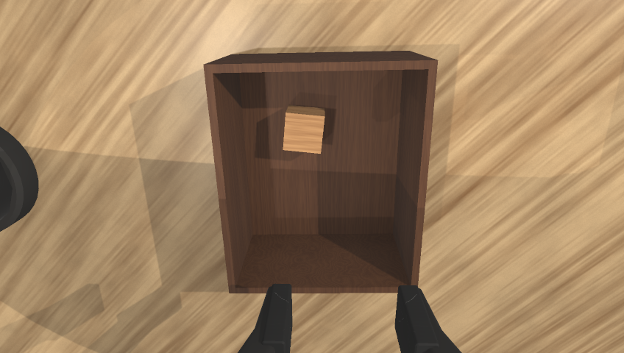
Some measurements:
> Need the farther of the bin located at [335, 193] and the cube located at [304, 129] from the camera.
bin
> Does the spot at [400, 52] appear closer to the camera than the spot at [249, 237] in this picture? True or false?
True
> Hey, which is nearer the camera, the spot at [613, 346] or the spot at [166, 38]?
spot at [166, 38]
